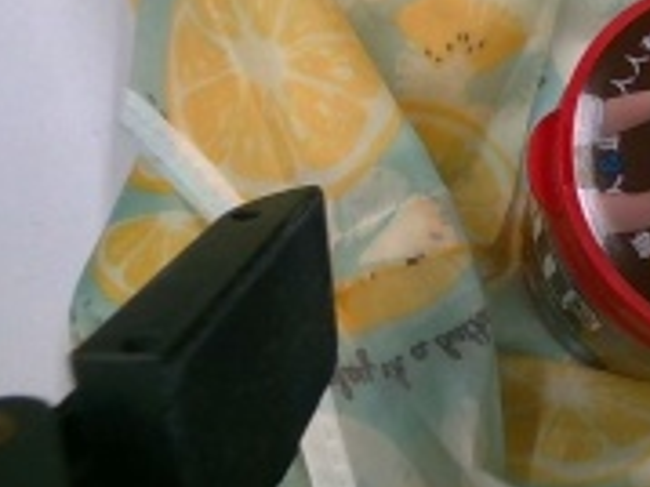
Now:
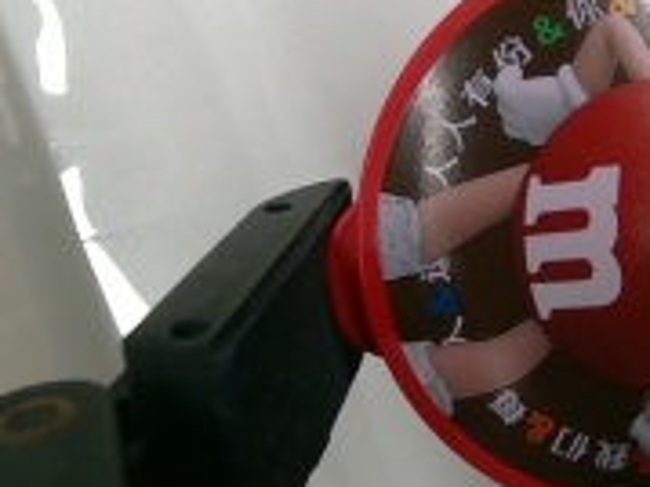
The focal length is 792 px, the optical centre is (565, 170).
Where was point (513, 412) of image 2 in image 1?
moved
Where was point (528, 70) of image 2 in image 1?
moved
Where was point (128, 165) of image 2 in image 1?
out of view
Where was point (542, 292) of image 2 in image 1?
moved
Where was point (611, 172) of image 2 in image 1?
moved
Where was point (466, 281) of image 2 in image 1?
moved
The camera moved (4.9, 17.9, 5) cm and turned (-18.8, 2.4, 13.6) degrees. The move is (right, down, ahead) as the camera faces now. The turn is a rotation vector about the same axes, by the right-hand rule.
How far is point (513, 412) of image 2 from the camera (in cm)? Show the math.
In image 1: it moved, so can't triangulate
Estimated depth: about 7.8 cm
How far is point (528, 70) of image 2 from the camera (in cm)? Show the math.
In image 1: it moved, so can't triangulate
Estimated depth: about 7.6 cm
